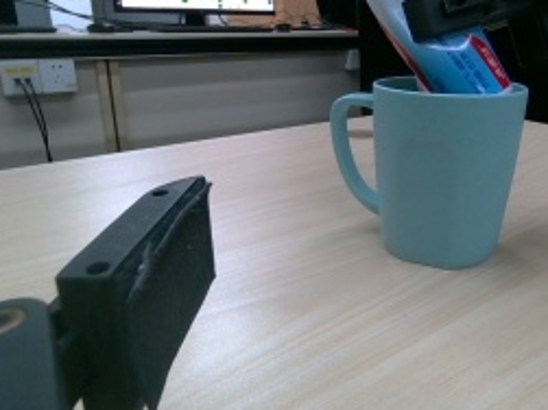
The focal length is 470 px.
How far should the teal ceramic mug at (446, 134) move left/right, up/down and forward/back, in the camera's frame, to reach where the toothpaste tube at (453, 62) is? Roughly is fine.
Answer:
Right 1 cm, up 4 cm, forward 1 cm
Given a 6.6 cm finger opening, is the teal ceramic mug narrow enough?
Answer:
Nope
